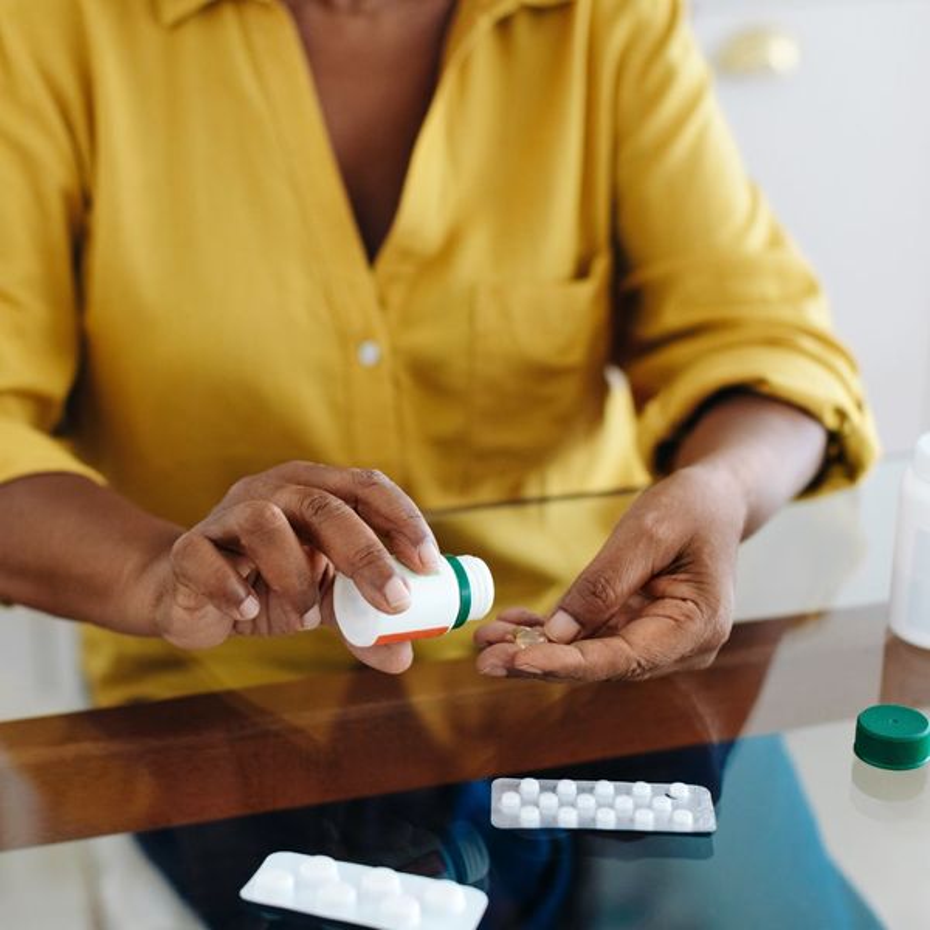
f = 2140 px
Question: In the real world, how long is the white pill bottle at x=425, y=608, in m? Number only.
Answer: 0.07

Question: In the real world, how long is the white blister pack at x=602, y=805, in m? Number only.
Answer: 0.09

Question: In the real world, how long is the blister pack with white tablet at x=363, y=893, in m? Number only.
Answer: 0.09

